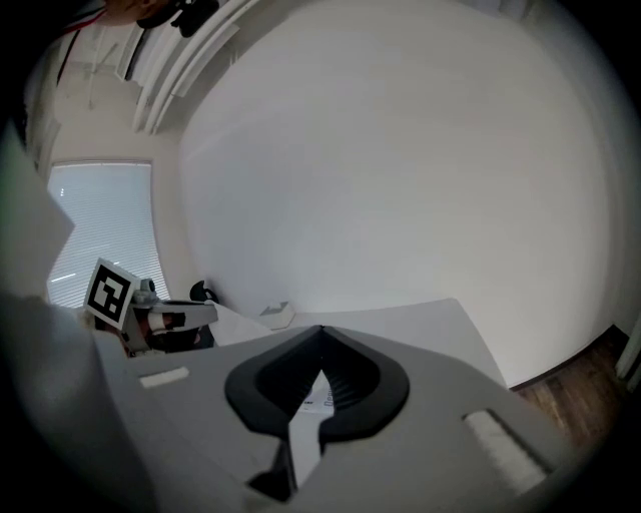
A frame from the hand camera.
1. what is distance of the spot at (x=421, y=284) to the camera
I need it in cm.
The spot at (x=421, y=284) appears at a camera distance of 43.6cm.
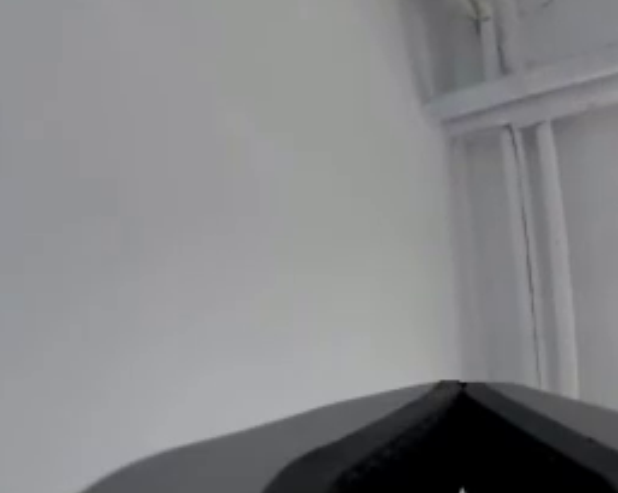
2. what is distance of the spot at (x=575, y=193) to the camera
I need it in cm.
The spot at (x=575, y=193) appears at a camera distance of 140.5cm.
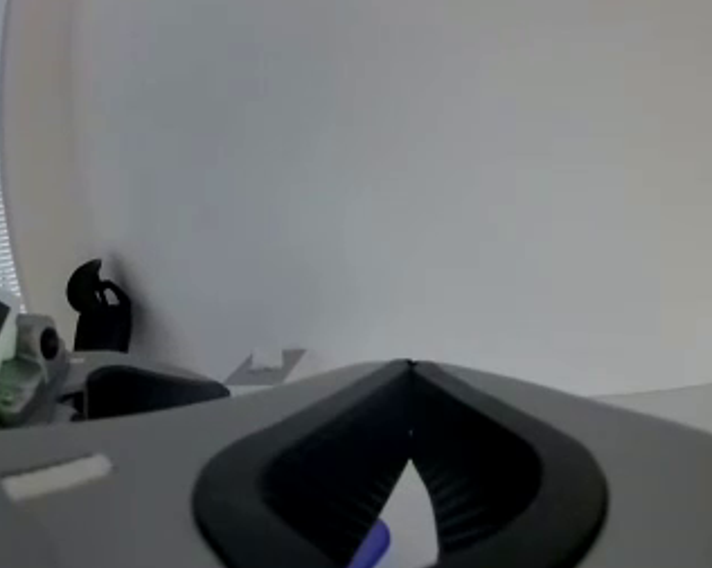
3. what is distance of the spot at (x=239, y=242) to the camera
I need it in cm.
The spot at (x=239, y=242) appears at a camera distance of 61.4cm.
